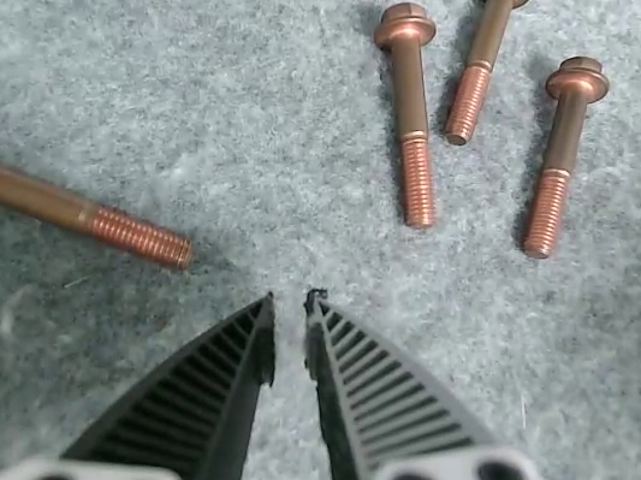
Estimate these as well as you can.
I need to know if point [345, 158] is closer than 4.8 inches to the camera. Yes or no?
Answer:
No
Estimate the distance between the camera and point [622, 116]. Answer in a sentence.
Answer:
It's roughly 8.0 inches from the lens.
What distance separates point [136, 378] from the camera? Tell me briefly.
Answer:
Depth: 5.7 inches.
